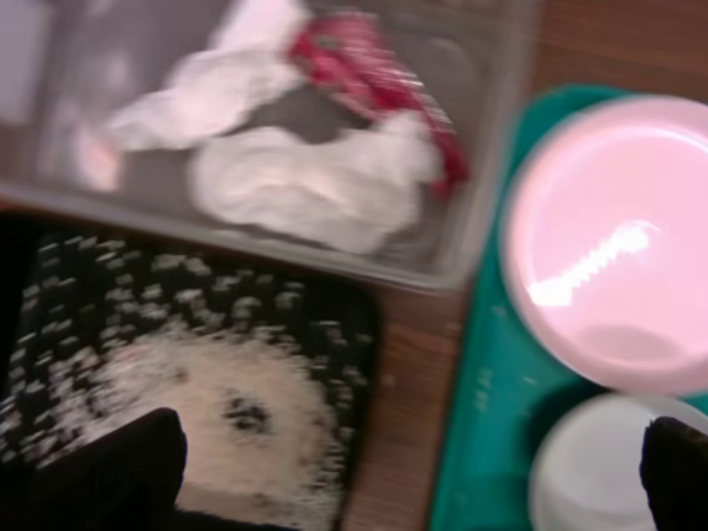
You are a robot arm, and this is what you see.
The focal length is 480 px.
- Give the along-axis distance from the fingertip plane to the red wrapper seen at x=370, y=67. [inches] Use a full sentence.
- In the pointing direction, the distance still to close between the jaws and the red wrapper seen at x=370, y=67 is 9.8 in.
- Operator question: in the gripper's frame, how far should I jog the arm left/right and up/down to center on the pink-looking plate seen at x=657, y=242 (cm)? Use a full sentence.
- It's 15.8 cm to the right and 5.2 cm down in the gripper's frame.
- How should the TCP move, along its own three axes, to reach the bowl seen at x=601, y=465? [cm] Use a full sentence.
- It's 12.1 cm to the right, 18.3 cm down and 15.3 cm forward in the gripper's frame.
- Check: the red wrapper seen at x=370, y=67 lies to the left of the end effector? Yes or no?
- yes
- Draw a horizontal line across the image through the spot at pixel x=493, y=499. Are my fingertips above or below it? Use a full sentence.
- In the image, the fingertips are above the spot at pixel x=493, y=499.
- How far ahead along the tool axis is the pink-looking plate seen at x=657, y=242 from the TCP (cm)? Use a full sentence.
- The pink-looking plate seen at x=657, y=242 lies ahead of the gripper tips, along the gripper axis, by 21.9 cm.
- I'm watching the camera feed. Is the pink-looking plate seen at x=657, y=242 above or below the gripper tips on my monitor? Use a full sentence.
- In the 2D image, the pink-looking plate seen at x=657, y=242 is above the gripper tips.
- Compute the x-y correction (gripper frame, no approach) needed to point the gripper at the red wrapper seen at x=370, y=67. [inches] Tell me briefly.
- You'd move 1.1 in to the left and 2.1 in up.
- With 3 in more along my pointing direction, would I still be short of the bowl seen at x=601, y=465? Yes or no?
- yes
